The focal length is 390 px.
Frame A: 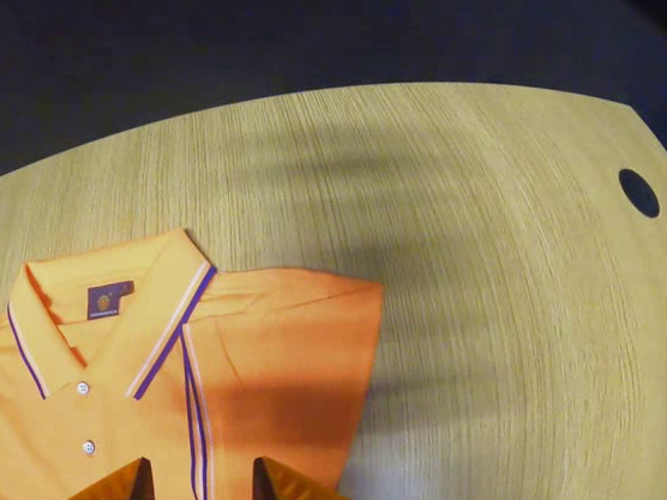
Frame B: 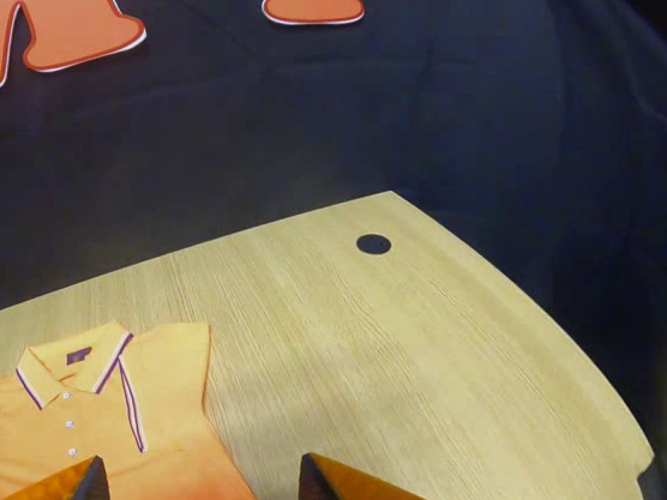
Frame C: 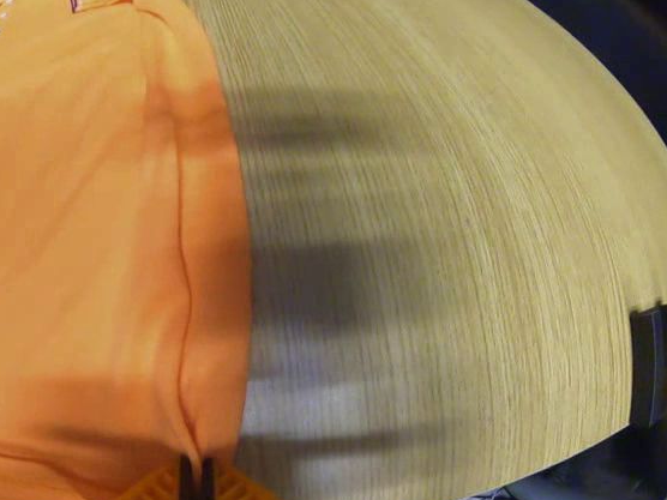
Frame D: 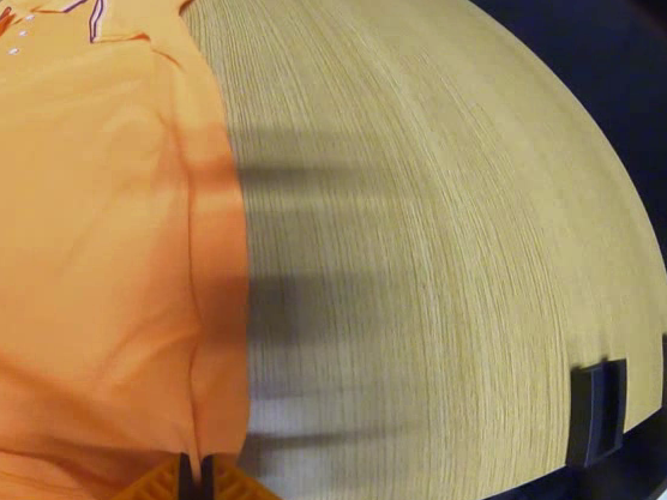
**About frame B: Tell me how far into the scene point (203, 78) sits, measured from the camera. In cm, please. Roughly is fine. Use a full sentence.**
The camera depth at point (203, 78) is 44 centimetres.

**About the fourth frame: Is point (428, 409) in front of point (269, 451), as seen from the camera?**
No.

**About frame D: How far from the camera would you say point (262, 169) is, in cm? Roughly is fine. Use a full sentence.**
The range from the camera to point (262, 169) is 20 centimetres.

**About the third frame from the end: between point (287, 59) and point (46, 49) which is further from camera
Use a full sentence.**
Looking at point (287, 59) and point (46, 49), the one further back is point (287, 59).

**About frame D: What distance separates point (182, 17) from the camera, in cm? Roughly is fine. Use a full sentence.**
In camera coordinates, point (182, 17) has a depth of 27 centimetres.

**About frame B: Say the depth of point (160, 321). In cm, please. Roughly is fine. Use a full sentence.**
The range from the camera to point (160, 321) is 46 centimetres.

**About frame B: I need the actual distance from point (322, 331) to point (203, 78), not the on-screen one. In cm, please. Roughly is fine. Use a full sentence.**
The straight-line distance between point (322, 331) and point (203, 78) is 39 centimetres.

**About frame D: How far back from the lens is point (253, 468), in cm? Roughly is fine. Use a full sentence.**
From where the picture was taken, point (253, 468) is about 14 centimetres away.

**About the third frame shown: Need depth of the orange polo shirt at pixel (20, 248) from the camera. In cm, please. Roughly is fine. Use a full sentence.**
Judging by eye, the orange polo shirt at pixel (20, 248) is 13 centimetres from the camera.

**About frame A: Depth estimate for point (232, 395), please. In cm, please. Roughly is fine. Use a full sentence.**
From the lens, point (232, 395) is about 20 centimetres away.

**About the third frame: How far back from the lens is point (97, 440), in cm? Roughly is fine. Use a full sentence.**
Point (97, 440) is at a depth of 11 centimetres.

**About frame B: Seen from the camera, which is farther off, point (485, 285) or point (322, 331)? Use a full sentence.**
When point (485, 285) and point (322, 331) are compared by camera distance, the farther is point (485, 285).

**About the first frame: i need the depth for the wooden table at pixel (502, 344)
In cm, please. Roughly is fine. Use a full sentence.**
Seen from the camera, the wooden table at pixel (502, 344) lies at a depth of 22 centimetres.

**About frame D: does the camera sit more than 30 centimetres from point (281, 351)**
No.

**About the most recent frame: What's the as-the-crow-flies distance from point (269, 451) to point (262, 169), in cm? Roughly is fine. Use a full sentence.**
A string stretched from point (269, 451) to point (262, 169) would measure 16 centimetres.

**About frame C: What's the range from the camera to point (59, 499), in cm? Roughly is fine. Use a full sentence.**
Judging by eye, point (59, 499) is 10 centimetres from the camera.

